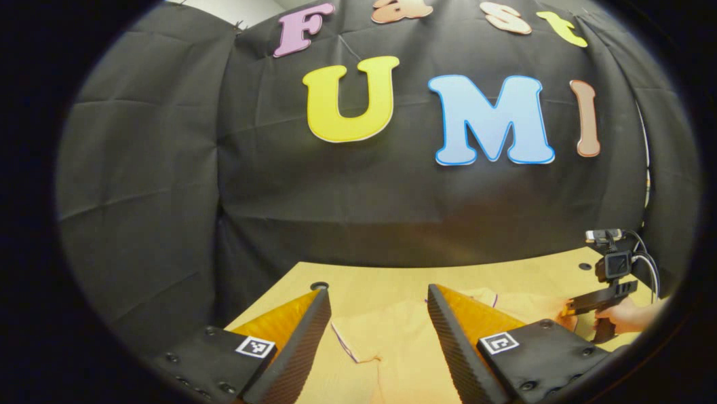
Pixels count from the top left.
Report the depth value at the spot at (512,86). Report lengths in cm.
48.6cm

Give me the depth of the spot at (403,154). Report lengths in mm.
654mm

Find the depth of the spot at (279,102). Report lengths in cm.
76.9cm

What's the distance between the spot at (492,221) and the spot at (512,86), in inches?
20.6in

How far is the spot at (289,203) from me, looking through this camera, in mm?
786mm

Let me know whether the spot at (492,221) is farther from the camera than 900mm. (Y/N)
N

